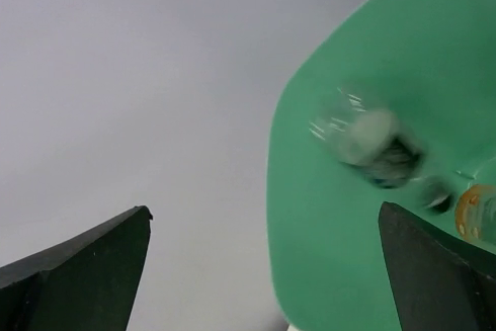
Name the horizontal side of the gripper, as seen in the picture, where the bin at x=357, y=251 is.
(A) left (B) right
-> (B)
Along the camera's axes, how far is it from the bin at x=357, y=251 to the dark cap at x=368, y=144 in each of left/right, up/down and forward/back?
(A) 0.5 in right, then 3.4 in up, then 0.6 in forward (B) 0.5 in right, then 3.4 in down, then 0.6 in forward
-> (A)
